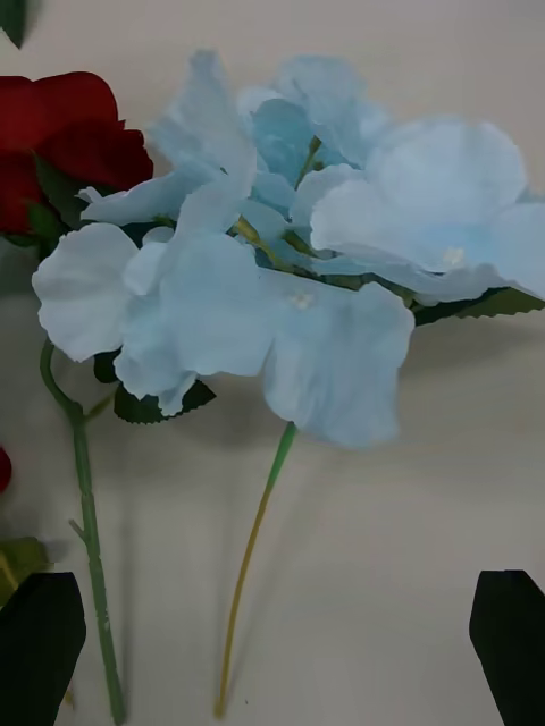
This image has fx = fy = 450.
[request] From this vantage point, how far off is point (416, 670)?
[reply] 8.0 inches.
[request] From this vantage point, how far off is point (218, 8)?
[reply] 8.5 inches.
[request] From this vantage point, how far off is point (383, 587)?
[reply] 8.1 inches.
[request] From this vantage point, how far off is point (84, 687)?
[reply] 9.4 inches.
[request] From this vantage point, how far off is point (200, 580)?
[reply] 8.8 inches.
